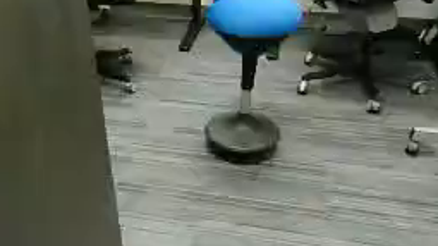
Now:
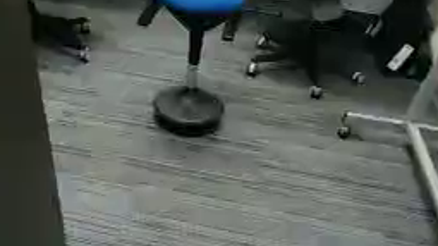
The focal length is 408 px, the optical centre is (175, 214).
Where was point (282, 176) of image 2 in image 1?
[350, 202]
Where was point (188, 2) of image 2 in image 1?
[241, 27]
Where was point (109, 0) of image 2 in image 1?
[149, 29]
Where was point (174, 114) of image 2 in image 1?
[227, 142]
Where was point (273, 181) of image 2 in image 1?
[341, 208]
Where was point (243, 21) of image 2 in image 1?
[288, 38]
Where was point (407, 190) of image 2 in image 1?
out of view
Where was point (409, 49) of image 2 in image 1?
out of view
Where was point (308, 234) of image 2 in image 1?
out of view
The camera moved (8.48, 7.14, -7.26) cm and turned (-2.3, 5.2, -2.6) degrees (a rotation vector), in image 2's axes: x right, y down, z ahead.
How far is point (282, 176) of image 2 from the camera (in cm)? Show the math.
Same point in image 1: (350, 202)
Lens distortion: small
Corrected for the turn = (350, 202) rotated by (2.3, -5.2, 2.6) degrees = (309, 193)
Parallax in x = 309 − 282 = 27 px
Pixels from centre = 309 − 175 = 134 px
Depth = (focal length × move right − pixels from centre × move ahead) / parallax = (408 × 8.48 − 134 × (-7.26)) / 27 = (3459.84 − (-972.84)) / 27 = 4432.68 / 27 = 164.2 cm
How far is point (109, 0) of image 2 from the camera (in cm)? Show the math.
Same point in image 1: (149, 29)
Lens distortion: small
Corrected for the turn = (149, 29) rotated by (2.3, -5.2, 2.6) degrees = (120, 5)
Parallax in x = 120 − 109 = 11 px
Pixels from centre = 120 − 175 = -55 px
Depth = (focal length × move right − pixels from centre × move ahead) / parallax = (408 × 8.48 − (-55) × (-7.26)) / 11 = (3459.84 − 399.3) / 11 = 3060.54 / 11 = 278.2 cm
